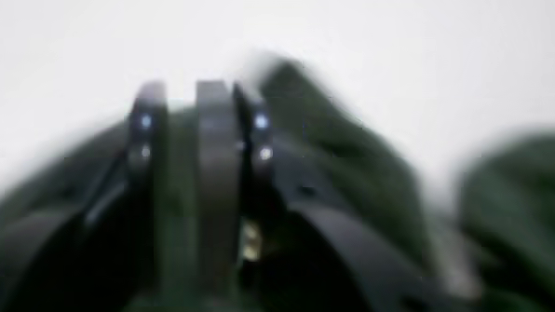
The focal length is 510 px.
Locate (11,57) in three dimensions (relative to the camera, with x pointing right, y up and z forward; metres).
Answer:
(-0.112, 0.042, 0.197)

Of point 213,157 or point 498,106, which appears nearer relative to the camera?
point 213,157

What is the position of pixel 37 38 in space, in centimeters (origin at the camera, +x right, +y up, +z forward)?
(-10.1, 4.9, 19.8)

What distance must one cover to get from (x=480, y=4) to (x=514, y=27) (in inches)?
0.59

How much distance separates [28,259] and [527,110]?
185 millimetres

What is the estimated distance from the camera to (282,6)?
0.203 m

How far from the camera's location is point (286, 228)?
0.085 m

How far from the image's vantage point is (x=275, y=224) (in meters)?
0.089

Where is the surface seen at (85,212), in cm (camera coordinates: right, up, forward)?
(-3.0, -0.9, 7.6)

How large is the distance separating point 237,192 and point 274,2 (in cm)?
12.6

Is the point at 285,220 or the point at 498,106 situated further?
the point at 498,106

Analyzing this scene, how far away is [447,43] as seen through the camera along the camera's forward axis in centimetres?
20.2

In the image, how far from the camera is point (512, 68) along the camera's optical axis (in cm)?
20.1

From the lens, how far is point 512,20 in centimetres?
20.4

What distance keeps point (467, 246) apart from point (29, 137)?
17.1 cm

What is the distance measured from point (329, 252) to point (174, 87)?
0.454 ft

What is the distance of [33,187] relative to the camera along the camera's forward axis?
190mm

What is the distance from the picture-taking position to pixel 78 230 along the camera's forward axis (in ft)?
0.241

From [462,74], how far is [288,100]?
65 mm

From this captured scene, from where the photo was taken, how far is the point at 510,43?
0.664 ft
